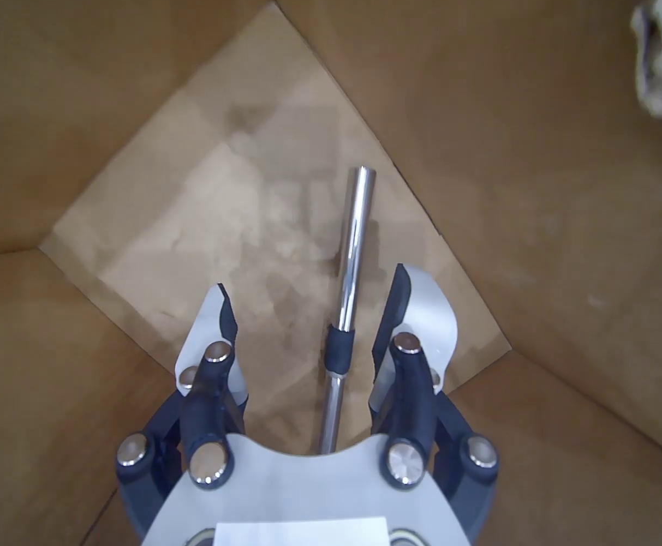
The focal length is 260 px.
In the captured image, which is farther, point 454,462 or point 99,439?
point 99,439

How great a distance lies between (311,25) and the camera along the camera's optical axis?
5.19 inches

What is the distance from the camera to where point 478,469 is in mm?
68

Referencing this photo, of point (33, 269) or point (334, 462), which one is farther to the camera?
point (33, 269)

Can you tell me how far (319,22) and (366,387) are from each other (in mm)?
236

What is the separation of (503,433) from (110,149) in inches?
12.18

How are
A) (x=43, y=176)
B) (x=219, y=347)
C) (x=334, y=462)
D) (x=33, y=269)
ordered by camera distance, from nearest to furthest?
(x=334, y=462) < (x=219, y=347) < (x=43, y=176) < (x=33, y=269)

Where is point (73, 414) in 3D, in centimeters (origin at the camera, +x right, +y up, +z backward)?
(-13.4, -7.5, -12.6)

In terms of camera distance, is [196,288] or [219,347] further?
[196,288]

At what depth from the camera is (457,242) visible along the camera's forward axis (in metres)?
0.17

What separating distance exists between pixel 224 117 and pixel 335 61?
76 millimetres

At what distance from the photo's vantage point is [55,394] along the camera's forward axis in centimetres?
12.4

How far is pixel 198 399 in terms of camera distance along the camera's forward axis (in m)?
0.07

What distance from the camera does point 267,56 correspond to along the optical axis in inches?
6.08

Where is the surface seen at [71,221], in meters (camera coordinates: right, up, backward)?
(-0.176, 0.035, -0.164)

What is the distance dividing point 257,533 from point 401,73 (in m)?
0.15

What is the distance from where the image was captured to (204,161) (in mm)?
165

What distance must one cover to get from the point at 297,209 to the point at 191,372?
11.9cm

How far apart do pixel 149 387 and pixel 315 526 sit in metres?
0.18

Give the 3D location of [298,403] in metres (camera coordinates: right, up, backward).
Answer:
(-0.026, -0.105, -0.210)

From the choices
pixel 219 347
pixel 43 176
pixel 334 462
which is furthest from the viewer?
pixel 43 176

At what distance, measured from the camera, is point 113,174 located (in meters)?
0.16

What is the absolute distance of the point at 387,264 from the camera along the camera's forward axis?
18.9cm
